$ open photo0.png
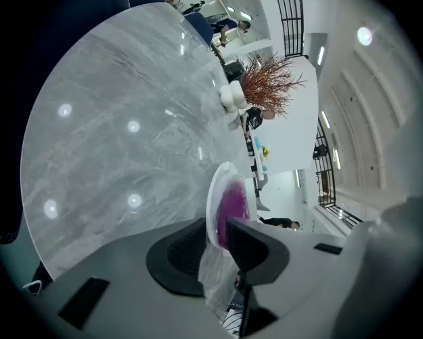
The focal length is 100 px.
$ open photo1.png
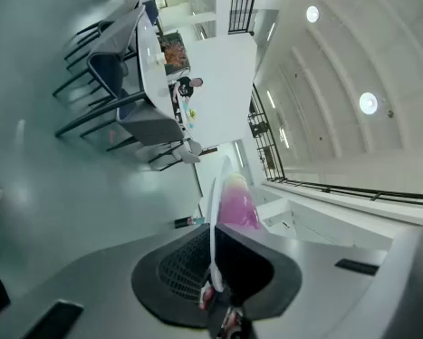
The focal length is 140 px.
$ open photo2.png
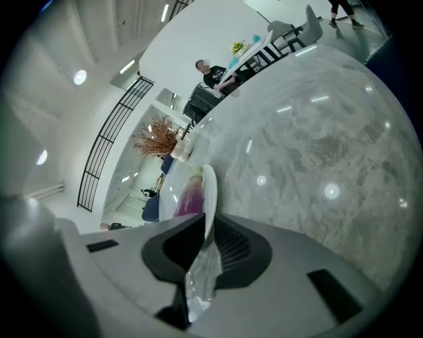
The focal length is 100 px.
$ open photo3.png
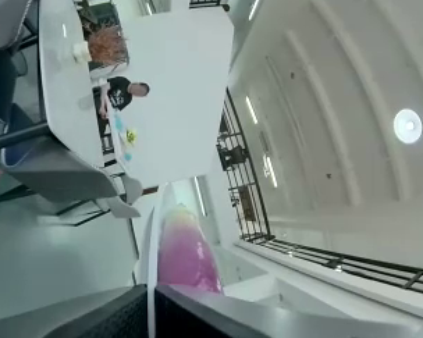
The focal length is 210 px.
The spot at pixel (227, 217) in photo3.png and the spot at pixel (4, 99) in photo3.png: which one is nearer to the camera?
That would be the spot at pixel (4, 99) in photo3.png.
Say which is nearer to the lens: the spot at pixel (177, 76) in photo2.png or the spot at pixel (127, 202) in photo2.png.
The spot at pixel (177, 76) in photo2.png, by the look of it.
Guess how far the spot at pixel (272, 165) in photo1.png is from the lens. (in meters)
Looks like 5.70 m.
